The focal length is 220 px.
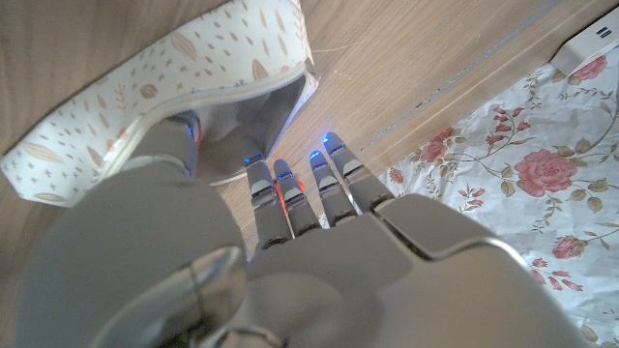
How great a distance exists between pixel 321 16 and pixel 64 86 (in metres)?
0.158

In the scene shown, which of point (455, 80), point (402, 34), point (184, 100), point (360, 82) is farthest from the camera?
point (455, 80)

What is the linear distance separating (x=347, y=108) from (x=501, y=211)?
0.436 metres

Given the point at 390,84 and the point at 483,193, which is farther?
the point at 483,193

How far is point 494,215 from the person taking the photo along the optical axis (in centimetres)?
46.6

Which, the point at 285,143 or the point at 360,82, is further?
the point at 285,143

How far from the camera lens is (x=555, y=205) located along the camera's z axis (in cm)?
40.7

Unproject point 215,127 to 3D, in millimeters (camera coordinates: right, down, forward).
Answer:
(-66, -35, 161)

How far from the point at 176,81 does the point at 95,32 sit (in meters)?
0.045

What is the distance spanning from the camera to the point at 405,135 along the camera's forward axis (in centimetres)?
44.3

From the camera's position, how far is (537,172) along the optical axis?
42.7cm

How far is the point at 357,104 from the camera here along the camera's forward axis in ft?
0.871

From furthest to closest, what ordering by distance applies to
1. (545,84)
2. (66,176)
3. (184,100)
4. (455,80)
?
(545,84), (455,80), (66,176), (184,100)

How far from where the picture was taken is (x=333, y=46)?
177mm

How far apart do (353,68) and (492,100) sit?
48.7 cm

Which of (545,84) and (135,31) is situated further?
(545,84)

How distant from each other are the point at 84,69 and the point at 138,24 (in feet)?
0.128

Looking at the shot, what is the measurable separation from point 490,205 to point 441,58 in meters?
0.369

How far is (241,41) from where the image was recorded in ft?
0.368

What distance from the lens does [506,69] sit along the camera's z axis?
379 mm

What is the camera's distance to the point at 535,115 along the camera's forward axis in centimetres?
45.0

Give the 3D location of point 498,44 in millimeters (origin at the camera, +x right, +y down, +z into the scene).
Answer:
(264, -168, 295)

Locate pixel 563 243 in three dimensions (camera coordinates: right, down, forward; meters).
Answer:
(0.474, 0.108, 0.398)
